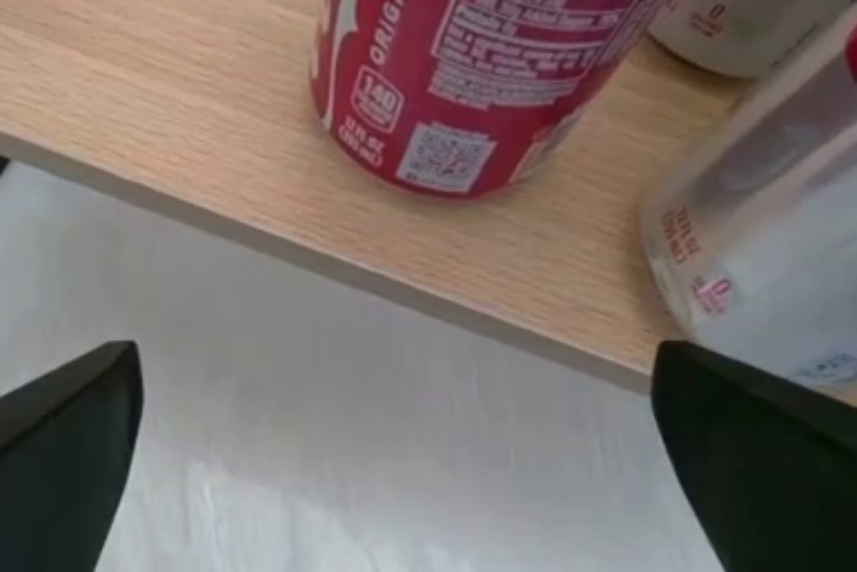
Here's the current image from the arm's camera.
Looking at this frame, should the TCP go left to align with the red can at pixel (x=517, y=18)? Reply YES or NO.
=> NO.
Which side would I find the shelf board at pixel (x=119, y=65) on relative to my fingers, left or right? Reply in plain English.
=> To bring the tool in line with the shelf board at pixel (x=119, y=65), nudge it left.
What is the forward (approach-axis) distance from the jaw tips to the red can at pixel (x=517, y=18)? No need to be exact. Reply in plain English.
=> Along where the gripper points, the separation between its tips and the red can at pixel (x=517, y=18) is 4 centimeters.
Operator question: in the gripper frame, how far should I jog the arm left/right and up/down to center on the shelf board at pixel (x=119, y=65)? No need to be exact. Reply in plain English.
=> In the gripper frame, pointing the fingers straight at the shelf board at pixel (x=119, y=65) calls for a shift of 7 centimeters left and 4 centimeters up.
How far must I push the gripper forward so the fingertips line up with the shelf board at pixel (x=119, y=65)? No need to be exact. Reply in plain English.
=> Measured along the approach axis, the fingertips are short of the shelf board at pixel (x=119, y=65) by 9 centimeters.
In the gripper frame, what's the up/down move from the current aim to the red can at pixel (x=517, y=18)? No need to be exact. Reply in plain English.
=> To bring the jaws onto the red can at pixel (x=517, y=18) vertically in the wrist view, the gripper should travel 5 centimeters up.
